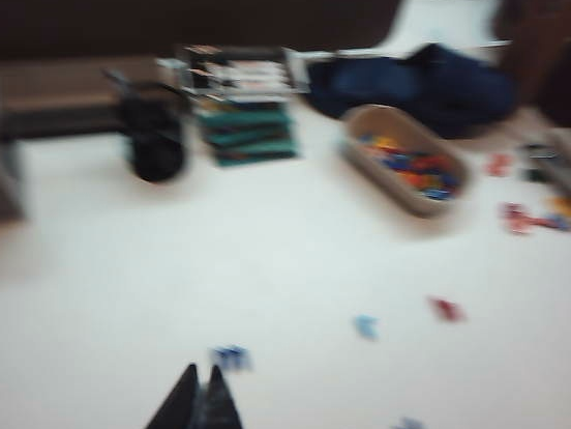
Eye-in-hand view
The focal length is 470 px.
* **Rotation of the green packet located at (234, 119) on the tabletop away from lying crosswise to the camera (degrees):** 13
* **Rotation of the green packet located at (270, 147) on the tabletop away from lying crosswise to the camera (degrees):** 12
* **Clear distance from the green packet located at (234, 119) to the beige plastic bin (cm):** 7.8
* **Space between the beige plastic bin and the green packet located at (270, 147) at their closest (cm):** 6.9
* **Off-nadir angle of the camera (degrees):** 37
